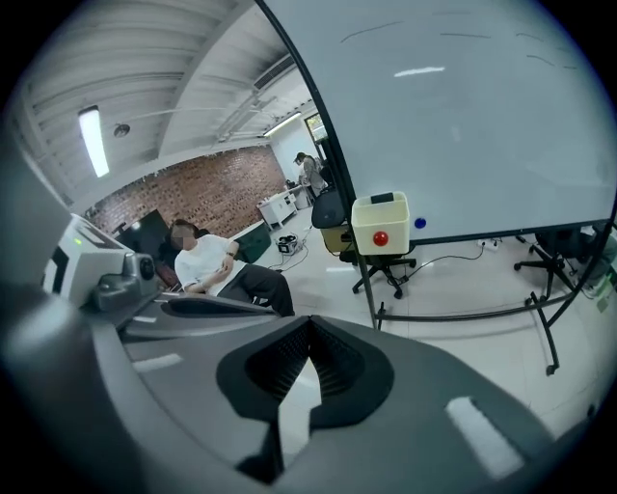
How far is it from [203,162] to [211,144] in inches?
22.93

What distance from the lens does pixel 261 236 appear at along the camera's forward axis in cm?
311.2

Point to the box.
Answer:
(381, 223)

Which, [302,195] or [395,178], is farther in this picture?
[302,195]

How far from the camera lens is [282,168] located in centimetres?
418.3

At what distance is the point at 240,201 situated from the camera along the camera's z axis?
3.628 metres

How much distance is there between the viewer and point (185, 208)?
106.39 inches

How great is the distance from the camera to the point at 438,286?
3.288ft

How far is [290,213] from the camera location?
3.947 meters

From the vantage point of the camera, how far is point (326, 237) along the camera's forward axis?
3.527 ft

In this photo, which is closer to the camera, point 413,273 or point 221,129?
point 413,273

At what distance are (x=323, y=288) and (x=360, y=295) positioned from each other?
1.327ft

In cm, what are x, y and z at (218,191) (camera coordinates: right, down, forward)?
(-229.6, -133.1, 321.8)

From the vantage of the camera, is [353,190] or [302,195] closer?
[353,190]

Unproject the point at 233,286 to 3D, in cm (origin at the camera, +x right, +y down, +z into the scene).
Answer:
(-57.8, 32.1, 102.0)

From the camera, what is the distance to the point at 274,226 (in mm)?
3872

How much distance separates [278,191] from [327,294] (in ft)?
12.644

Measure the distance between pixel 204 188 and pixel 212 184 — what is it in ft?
0.724
